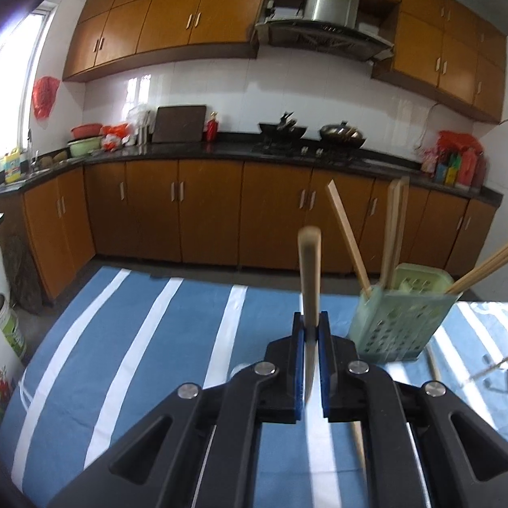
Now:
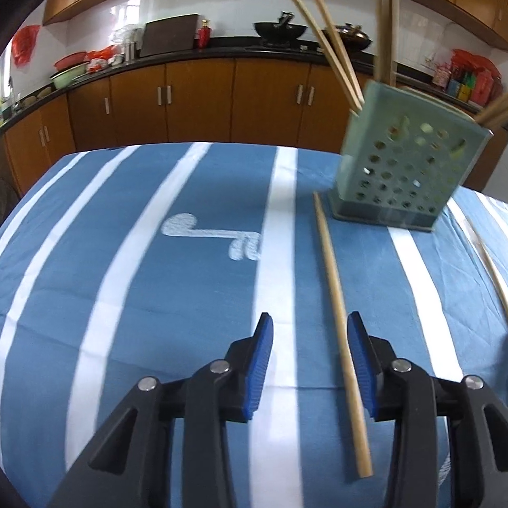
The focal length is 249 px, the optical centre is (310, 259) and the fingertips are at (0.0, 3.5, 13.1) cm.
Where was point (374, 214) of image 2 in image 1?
[376, 358]
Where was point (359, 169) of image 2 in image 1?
[366, 336]
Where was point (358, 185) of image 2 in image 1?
[365, 345]
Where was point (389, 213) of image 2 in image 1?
[387, 355]
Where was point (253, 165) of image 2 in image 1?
[283, 314]
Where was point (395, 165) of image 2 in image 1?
[391, 331]
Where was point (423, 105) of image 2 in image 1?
[411, 297]
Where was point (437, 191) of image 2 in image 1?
[420, 337]
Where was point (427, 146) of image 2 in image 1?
[415, 311]
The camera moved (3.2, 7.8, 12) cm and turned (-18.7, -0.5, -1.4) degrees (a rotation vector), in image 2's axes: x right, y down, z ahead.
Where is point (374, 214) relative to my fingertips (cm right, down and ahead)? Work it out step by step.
Same point in image 1: (376, 358)
Lens distortion: too large to triangulate
Depth ≈ 24.5 cm
Right of the camera ≈ 6.4 cm
Down from the camera ≈ -4.6 cm
Offset = (right, down, depth) - fingertips = (6.4, -4.6, 24.5) - (0.0, 3.5, 13.1) = (6.4, -8.1, 11.4) cm
Between the fingers? no
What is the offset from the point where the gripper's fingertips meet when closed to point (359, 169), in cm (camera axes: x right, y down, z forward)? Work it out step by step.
Same point in image 1: (366, 336)
Lens distortion: too large to triangulate
Depth ≈ 20.5 cm
Right of the camera ≈ 4.3 cm
Down from the camera ≈ -7.9 cm
Offset = (right, down, depth) - fingertips = (4.3, -7.9, 20.5) - (0.0, 3.5, 13.1) = (4.3, -11.4, 7.4) cm
Between the fingers? no
